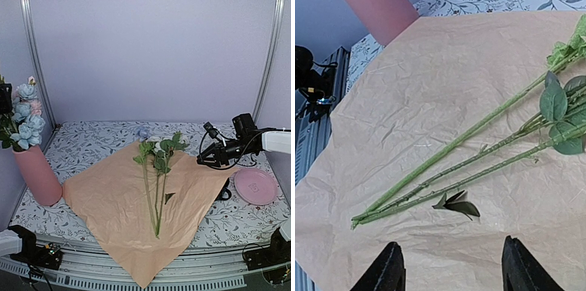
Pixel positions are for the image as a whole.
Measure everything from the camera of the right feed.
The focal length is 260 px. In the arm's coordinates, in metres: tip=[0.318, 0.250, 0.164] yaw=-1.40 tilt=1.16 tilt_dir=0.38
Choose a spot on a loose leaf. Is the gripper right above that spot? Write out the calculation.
Loose leaf: at (460, 205)
Going straight down, the gripper lands at: (525, 270)
Gap right in the image ≈ -0.062 m
Gap up in the image ≈ 0.078 m
Image right, in the arm's axes = (cos(yaw), sin(yaw)) = (cos(-1.40), sin(-1.40)) = (0.170, -0.985)
Image up, in the arm's axes = (-sin(yaw), cos(yaw)) = (0.985, 0.170)
Move = gap right × image right + gap up × image up = -0.062 × (0.170, -0.985) + 0.078 × (0.985, 0.170) = (0.066, 0.074) m
Goal = tip + move = (0.318, 0.250) + (0.066, 0.074) = (0.384, 0.324) m
Distance to move = √(0.066² + 0.074²) = 0.099 m
Lined up (within 0.02 m)? 0.099 ≥ 0.02, so no
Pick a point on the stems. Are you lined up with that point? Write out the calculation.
Stems: at (509, 139)
Going straight down, the gripper lands at: (525, 270)
Gap right in the image ≈ 0.003 m
Gap up in the image ≈ 0.140 m
Image right, in the arm's axes = (cos(yaw), sin(yaw)) = (cos(-1.40), sin(-1.40)) = (0.170, -0.985)
Image up, in the arm's axes = (-sin(yaw), cos(yaw)) = (0.985, 0.170)
Move = gap right × image right + gap up × image up = 0.003 × (0.170, -0.985) + 0.140 × (0.985, 0.170) = (0.138, 0.021) m
Goal = tip + move = (0.318, 0.250) + (0.138, 0.021) = (0.456, 0.271) m
Distance to move = √(0.138² + 0.021²) = 0.140 m
Lined up (within 0.02 m)? 0.140 ≥ 0.02, so no
